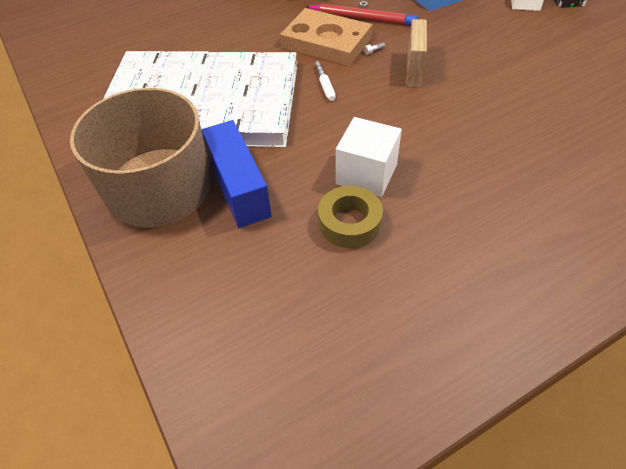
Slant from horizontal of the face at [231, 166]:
0 deg
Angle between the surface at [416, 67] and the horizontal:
90 deg
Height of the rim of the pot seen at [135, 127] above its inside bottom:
7 centimetres
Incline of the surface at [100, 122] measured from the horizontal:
88 deg
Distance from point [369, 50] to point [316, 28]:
7 centimetres
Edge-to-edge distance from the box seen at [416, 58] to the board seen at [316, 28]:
5 centimetres
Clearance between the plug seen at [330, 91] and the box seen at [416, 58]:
8 centimetres
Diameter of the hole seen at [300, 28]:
2 centimetres
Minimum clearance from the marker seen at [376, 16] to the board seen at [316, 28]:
2 centimetres
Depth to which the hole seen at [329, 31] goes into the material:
1 centimetre
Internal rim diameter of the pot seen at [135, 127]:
10 centimetres
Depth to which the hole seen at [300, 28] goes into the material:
1 centimetre
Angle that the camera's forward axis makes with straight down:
37 deg
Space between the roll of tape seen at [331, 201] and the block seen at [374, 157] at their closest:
1 centimetre
